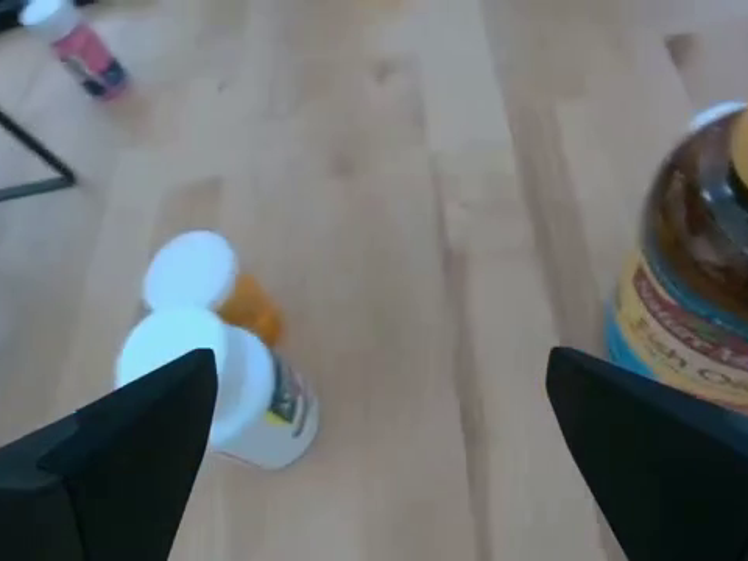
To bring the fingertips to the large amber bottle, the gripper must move 91mm to the right, 4mm up and 26mm forward.
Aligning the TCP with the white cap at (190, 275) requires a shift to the left.
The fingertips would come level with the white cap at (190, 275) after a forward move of 119mm.
